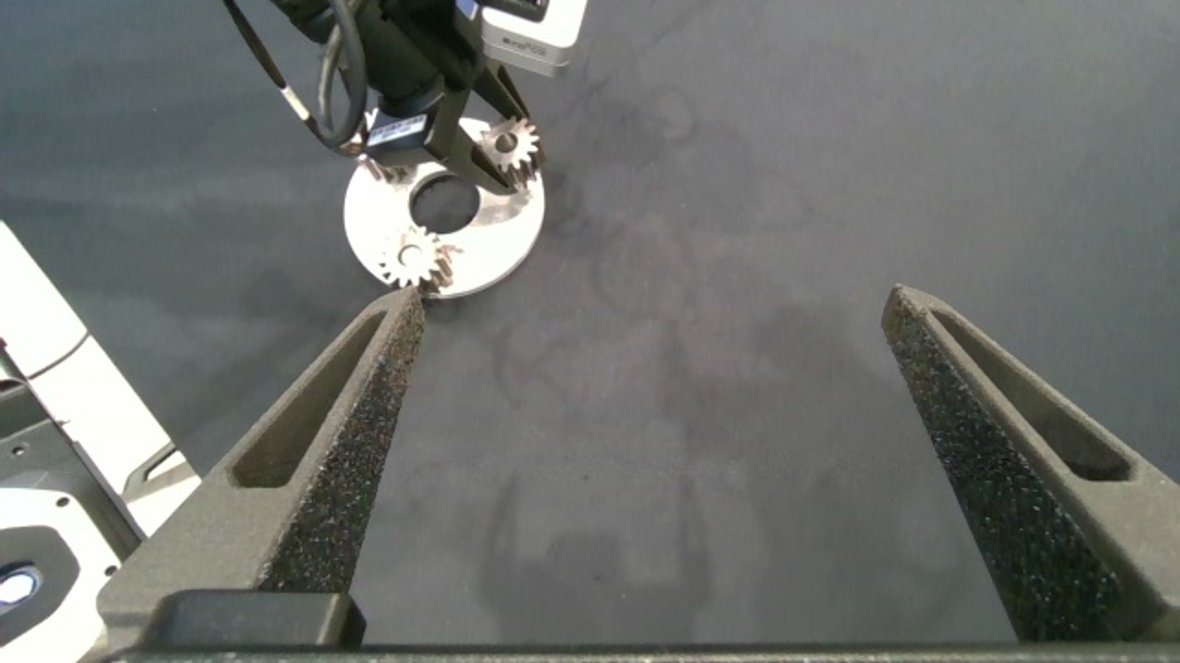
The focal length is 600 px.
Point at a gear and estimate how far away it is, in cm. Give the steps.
Pixel: (509, 144)
Edge pixels: (494, 127), (538, 166)
Apparent size = sqrt((538 - 494)^2 + (166 - 127)^2) = 59 px
Physical size ≈ 3.7 cm
Distance = focal length * physical size / apparent size = 600 * 3.7 / 59 = 37.6 cm
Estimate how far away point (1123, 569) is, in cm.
6.5
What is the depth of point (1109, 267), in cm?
40.4
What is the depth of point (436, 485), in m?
0.36
